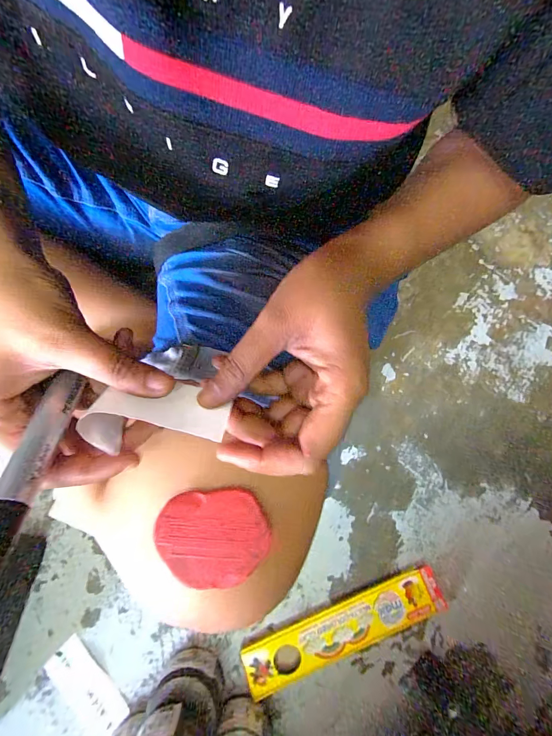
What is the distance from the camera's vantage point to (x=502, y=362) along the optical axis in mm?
479

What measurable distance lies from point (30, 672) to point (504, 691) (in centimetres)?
52.2

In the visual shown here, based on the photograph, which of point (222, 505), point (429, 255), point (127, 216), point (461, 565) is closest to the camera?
point (222, 505)

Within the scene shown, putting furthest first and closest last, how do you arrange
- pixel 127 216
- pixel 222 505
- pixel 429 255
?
1. pixel 127 216
2. pixel 429 255
3. pixel 222 505

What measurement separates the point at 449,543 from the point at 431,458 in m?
0.102

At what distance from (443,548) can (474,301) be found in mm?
345

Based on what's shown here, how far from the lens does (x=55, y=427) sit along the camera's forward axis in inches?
6.61

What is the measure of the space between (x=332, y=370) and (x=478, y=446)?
384 mm

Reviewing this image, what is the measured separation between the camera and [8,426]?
0.163 metres

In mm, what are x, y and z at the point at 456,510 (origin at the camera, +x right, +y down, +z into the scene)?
(228, 180, 426)

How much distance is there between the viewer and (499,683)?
1.218ft

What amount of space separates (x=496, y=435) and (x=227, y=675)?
43.6cm

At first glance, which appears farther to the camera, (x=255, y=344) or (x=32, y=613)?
(x=32, y=613)

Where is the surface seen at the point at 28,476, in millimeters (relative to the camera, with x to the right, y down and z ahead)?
(-109, 48, 148)

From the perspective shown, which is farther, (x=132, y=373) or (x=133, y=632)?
(x=133, y=632)

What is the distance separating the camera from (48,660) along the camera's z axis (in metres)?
0.375

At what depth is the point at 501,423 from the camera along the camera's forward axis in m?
0.454

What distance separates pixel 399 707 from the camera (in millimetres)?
363

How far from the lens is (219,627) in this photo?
0.201 m

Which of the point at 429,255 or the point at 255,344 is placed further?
the point at 429,255

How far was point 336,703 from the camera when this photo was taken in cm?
36.7

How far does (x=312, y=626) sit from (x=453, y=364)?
14.75 inches

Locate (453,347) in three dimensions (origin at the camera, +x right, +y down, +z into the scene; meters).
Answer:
(0.255, -0.030, 0.484)
